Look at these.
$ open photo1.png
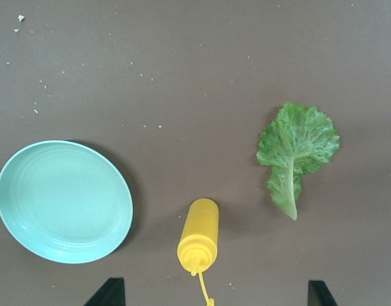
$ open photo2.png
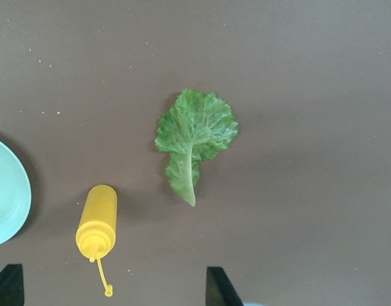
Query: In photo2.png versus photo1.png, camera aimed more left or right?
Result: right
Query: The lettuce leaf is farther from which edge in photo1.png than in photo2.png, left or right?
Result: left
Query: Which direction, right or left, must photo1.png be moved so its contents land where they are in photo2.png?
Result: left
